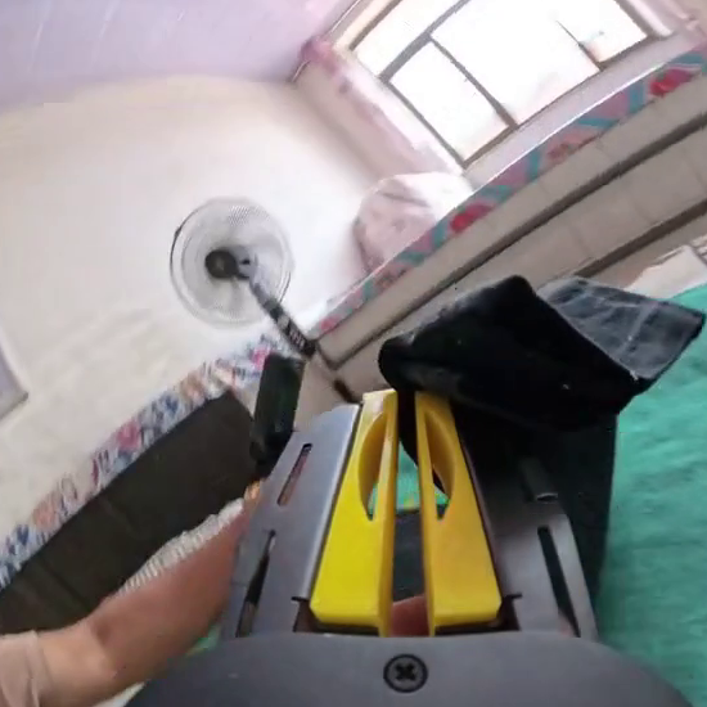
Question: depth of the spot at pixel (490, 494)
Answer: 7.4 centimetres

Question: Which is at a greater distance from the camera, the spot at pixel (127, 494) or the spot at pixel (309, 232)?
Answer: the spot at pixel (309, 232)

Question: Using depth, how far is the spot at pixel (127, 494) from the spot at pixel (525, 99)?
Answer: 345.0 centimetres

Question: Give me the depth of the spot at pixel (525, 99).
Answer: 232.4 centimetres

Question: which one closer to camera, the spot at pixel (196, 692) or the spot at pixel (684, 427)?
Answer: the spot at pixel (196, 692)

Question: distance camera the spot at pixel (663, 284)
Answer: 40.3 centimetres

